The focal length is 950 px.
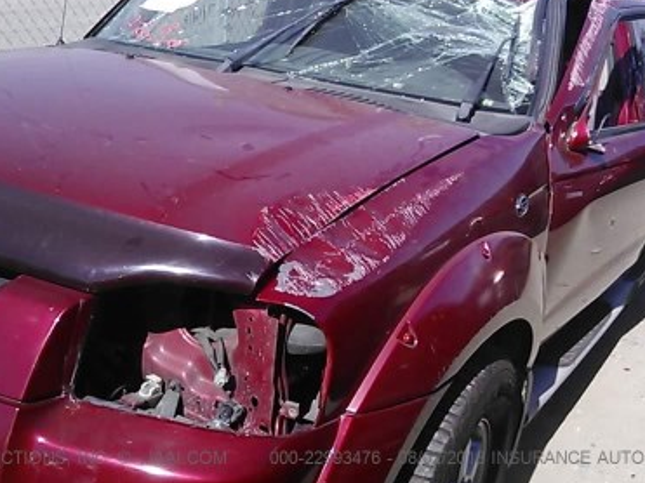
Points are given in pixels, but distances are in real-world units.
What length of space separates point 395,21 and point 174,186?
4.94 ft

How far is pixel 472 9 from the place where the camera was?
335cm

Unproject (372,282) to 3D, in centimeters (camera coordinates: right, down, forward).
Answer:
(11, 9, 204)

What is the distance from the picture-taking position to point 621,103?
3791 millimetres

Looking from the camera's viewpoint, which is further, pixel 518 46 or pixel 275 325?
pixel 518 46

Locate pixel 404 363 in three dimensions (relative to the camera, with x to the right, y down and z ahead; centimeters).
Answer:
(18, 27, 211)

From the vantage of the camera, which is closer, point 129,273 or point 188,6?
point 129,273

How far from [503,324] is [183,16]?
1.85 meters

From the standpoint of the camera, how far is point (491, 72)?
313cm

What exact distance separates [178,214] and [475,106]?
1278 millimetres

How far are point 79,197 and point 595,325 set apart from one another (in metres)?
2.62

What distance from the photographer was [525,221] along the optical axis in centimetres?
273

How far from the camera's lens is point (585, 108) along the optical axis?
3.20 m

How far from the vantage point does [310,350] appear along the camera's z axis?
2.00 meters

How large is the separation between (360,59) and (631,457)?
6.14 feet

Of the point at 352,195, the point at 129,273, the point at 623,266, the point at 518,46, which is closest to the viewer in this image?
the point at 129,273

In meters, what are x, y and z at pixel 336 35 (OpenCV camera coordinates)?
(0.05, -0.73, 3.36)

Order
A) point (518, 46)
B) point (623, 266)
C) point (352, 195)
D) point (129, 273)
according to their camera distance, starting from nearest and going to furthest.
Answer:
point (129, 273) → point (352, 195) → point (518, 46) → point (623, 266)

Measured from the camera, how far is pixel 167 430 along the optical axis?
1882 mm

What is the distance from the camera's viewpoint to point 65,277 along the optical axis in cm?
190

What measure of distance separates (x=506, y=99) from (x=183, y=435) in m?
1.66

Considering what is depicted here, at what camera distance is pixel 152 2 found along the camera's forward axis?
377 cm

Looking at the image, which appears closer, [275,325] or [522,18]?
[275,325]
